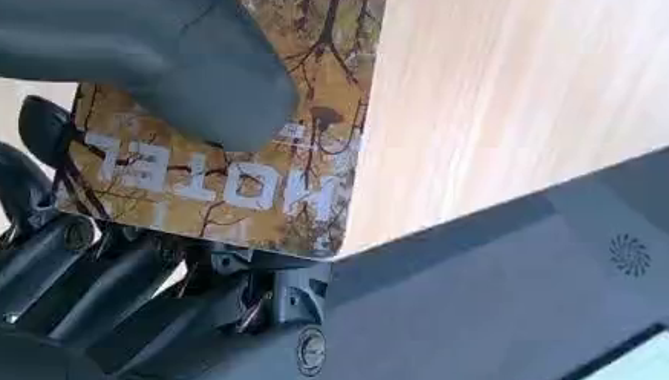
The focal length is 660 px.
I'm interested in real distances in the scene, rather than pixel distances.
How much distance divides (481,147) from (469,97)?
0.158ft

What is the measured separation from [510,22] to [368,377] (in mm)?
2018

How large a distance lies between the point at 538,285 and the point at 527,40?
2313 mm

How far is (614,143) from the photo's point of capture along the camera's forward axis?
50.5 centimetres

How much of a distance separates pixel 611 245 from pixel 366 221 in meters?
1.193

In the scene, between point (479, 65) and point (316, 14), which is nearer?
point (316, 14)

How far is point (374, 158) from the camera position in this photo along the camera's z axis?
0.359 meters

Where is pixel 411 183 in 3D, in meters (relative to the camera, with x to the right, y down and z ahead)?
(0.043, -0.004, 0.391)

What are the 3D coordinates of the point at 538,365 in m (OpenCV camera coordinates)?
(0.914, 0.797, 3.086)

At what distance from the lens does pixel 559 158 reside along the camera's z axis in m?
0.472

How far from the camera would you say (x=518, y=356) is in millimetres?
2872

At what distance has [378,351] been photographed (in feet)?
7.120

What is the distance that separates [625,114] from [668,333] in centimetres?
357.0

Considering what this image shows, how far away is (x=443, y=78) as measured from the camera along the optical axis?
0.353 meters

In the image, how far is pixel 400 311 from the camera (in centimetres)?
209.2

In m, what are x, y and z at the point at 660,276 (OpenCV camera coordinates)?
(0.634, 0.171, 1.357)

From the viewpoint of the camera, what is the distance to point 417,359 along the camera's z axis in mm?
2361

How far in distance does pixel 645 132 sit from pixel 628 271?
3.284 feet

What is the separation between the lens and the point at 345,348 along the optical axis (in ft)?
6.691
